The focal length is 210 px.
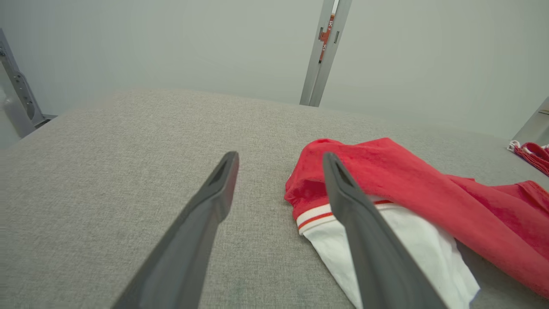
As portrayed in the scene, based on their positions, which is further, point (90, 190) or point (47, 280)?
point (90, 190)

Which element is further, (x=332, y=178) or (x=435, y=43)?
(x=435, y=43)

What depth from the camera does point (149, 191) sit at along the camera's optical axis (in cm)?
20.6

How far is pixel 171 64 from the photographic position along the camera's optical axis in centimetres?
66.9

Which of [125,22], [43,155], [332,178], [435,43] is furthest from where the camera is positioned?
[435,43]

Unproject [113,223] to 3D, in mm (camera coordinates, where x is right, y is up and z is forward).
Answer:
(-139, -66, 176)

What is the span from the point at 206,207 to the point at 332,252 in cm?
14.2

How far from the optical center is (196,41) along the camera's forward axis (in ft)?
2.083

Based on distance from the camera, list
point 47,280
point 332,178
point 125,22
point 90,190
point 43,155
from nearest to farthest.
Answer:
point 332,178, point 47,280, point 90,190, point 43,155, point 125,22

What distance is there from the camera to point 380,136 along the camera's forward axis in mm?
374

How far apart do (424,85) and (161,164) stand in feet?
2.896

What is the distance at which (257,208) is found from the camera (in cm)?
20.9

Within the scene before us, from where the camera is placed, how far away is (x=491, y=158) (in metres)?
0.396

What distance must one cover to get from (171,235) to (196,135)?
0.243 m

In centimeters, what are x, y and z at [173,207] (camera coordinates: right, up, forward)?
(-9.5, -5.7, 19.5)

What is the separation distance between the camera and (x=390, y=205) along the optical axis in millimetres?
179

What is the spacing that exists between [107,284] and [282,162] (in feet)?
0.647

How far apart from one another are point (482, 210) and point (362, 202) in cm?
19.2

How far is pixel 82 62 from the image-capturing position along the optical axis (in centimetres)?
64.7

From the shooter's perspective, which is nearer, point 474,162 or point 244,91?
point 474,162

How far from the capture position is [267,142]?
30.1 cm

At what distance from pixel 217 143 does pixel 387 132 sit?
12.30 inches

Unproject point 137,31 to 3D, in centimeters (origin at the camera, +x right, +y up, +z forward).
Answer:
(-40.7, 34.7, 60.8)
